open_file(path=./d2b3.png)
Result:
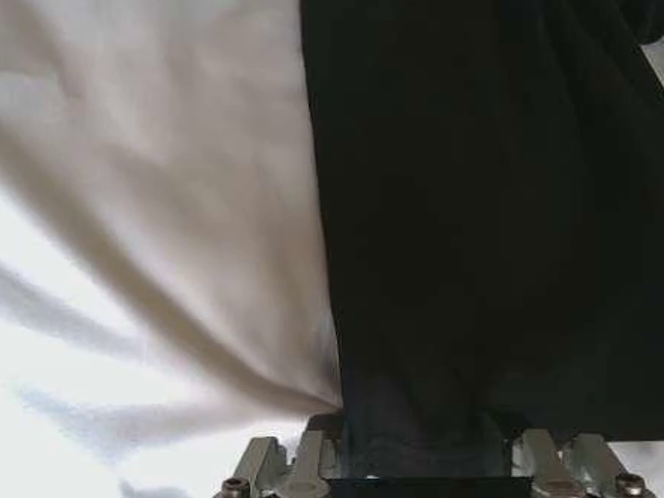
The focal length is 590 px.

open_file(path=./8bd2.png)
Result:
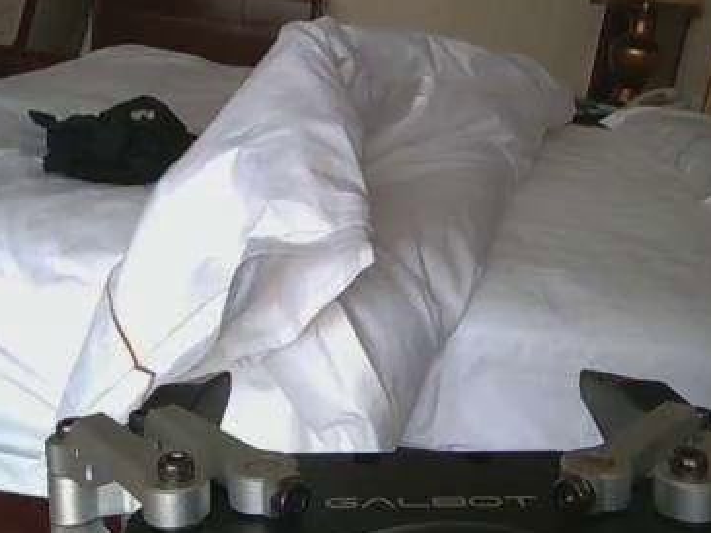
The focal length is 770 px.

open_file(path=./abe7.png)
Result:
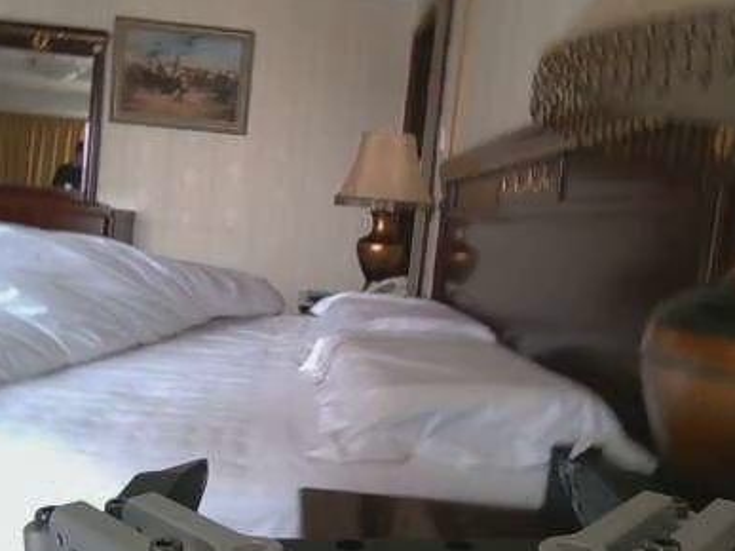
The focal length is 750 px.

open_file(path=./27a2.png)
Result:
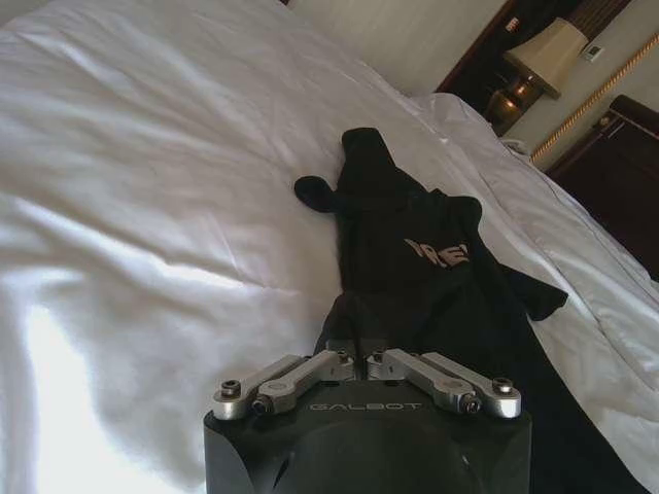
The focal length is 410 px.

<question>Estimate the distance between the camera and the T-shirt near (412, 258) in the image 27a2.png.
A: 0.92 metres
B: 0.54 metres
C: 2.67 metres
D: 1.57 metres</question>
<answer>B</answer>
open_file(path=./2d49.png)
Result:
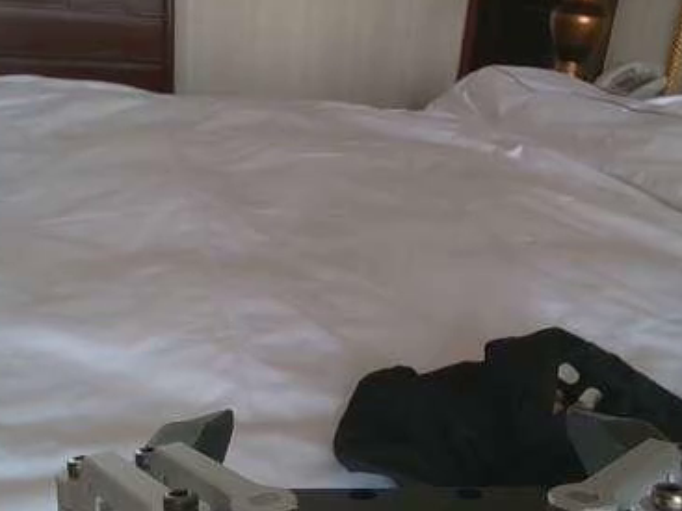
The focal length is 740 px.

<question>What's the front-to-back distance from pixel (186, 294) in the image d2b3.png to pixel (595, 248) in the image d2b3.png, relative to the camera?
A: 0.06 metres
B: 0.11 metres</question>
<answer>B</answer>
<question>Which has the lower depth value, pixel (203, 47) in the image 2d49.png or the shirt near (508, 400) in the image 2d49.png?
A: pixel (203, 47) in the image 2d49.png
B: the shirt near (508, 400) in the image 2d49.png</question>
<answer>B</answer>
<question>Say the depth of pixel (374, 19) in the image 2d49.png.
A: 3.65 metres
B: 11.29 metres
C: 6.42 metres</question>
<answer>A</answer>
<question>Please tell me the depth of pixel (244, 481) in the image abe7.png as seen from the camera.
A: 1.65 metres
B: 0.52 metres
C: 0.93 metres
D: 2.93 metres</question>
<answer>C</answer>
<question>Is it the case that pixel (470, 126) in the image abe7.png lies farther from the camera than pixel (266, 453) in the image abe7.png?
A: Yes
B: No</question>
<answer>A</answer>
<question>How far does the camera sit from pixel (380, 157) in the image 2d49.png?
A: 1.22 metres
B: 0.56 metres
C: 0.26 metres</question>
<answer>A</answer>
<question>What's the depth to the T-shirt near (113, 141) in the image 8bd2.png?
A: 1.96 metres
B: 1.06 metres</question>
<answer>B</answer>
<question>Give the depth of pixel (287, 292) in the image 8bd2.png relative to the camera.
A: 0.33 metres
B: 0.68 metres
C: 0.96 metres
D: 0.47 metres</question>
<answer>B</answer>
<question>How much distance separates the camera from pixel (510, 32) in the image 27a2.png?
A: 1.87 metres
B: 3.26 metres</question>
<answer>B</answer>
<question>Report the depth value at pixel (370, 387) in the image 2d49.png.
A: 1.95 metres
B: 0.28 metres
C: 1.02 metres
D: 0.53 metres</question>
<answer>D</answer>
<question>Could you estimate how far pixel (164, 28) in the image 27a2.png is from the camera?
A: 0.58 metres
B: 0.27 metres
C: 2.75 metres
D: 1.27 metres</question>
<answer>A</answer>
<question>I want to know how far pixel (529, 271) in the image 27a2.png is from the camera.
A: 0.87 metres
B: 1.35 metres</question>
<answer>A</answer>
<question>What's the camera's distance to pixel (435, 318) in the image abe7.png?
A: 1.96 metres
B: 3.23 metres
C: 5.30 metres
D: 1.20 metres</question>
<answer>A</answer>
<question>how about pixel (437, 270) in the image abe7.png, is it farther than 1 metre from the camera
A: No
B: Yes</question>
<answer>B</answer>
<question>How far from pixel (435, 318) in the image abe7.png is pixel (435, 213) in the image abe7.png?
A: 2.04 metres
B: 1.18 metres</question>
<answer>B</answer>
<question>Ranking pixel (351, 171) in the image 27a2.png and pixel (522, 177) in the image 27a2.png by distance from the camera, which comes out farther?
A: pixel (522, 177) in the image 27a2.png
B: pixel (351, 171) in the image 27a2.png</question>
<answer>A</answer>
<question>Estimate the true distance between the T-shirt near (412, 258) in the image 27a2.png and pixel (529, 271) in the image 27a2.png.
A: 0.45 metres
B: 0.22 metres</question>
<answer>A</answer>
